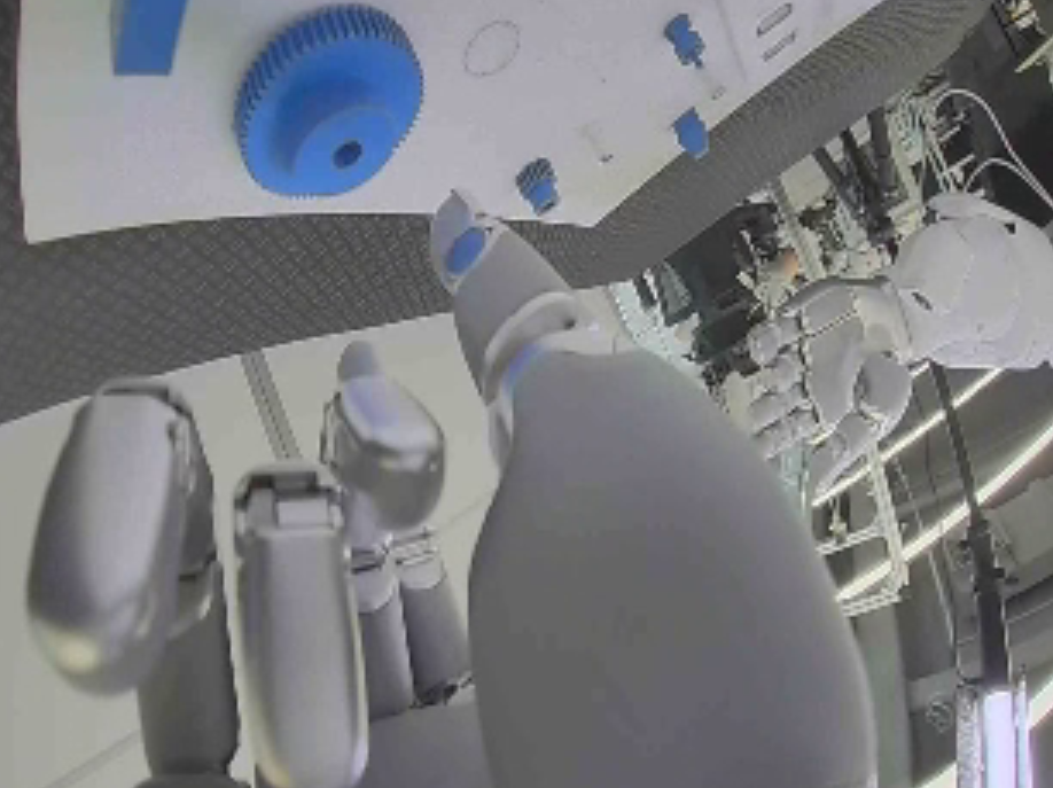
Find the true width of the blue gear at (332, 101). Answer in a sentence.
The breadth of the blue gear at (332, 101) is about 58 millimetres.
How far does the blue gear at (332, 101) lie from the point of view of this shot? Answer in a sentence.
The picture puts the blue gear at (332, 101) at a depth of 113 millimetres.
